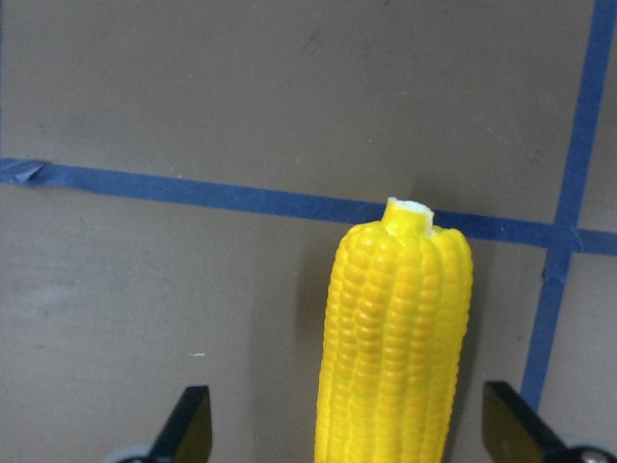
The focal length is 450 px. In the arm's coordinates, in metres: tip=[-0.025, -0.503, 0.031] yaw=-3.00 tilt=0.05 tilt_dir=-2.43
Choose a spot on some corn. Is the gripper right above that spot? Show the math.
Corn: pixel (399, 291)
Going straight down, the gripper lands at: (343, 394)
Error right in the image: about 0.017 m
Error up in the image: about 0.040 m
Image right, in the arm's axes = (cos(yaw), sin(yaw)) = (cos(-3.00), sin(-3.00)) = (-0.990, -0.141)
Image up, in the arm's axes = (-sin(yaw), cos(yaw)) = (0.141, -0.990)
Move = error right * image right + error up * image up = 0.017 * (-0.990, -0.141) + 0.040 * (0.141, -0.990) = (-0.011, -0.042) m
Goal = tip + move = (-0.025, -0.503) + (-0.011, -0.042) = (-0.036, -0.545) m
Distance to move = sqrt((-0.011)^2 + (-0.042)^2) = 0.043 m
Lined up (within 0.02 m)? 0.043 >= 0.02, so no
